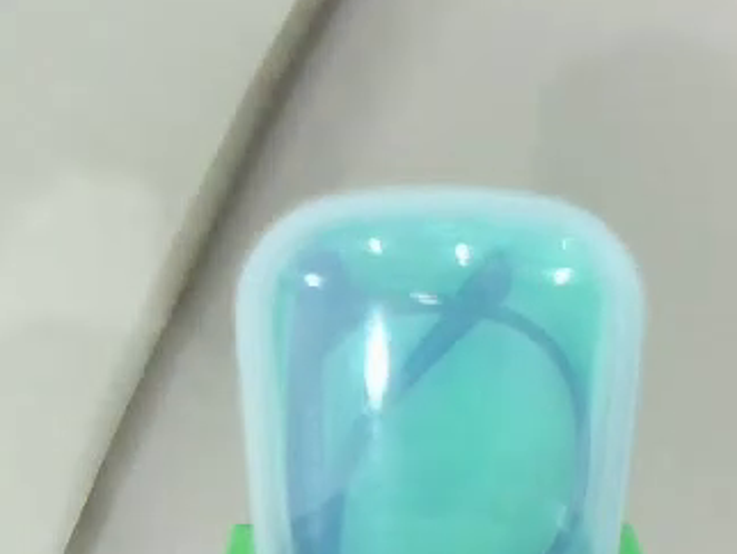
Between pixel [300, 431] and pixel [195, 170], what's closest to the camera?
pixel [300, 431]

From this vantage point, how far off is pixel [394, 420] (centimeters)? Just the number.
13.2

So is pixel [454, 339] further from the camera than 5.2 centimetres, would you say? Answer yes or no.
yes

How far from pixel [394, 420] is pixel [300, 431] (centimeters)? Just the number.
1.6

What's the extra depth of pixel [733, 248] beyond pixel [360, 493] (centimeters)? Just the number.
15.0

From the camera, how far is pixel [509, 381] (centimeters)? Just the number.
13.0

